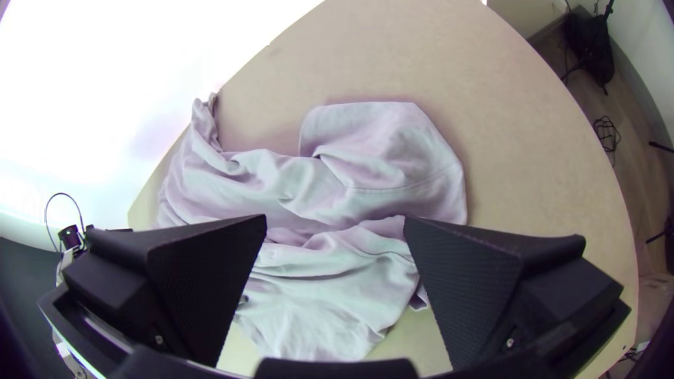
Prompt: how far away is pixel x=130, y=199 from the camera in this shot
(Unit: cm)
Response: Roughly 65cm from the viewpoint.

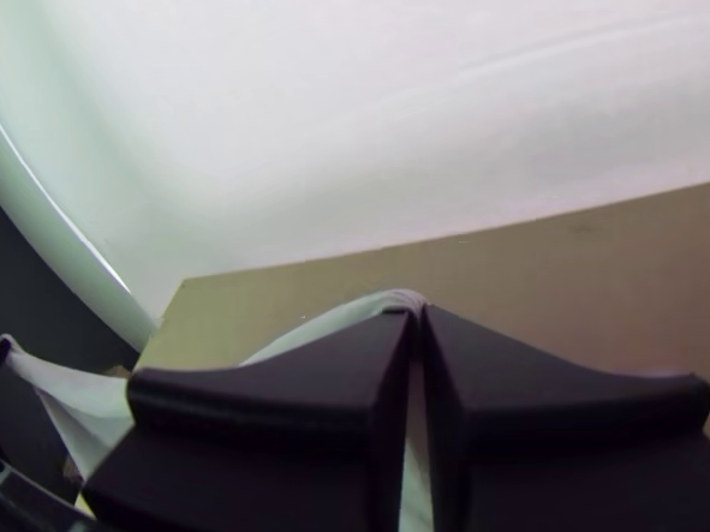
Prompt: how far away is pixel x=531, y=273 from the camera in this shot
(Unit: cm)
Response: Roughly 49cm from the viewpoint.

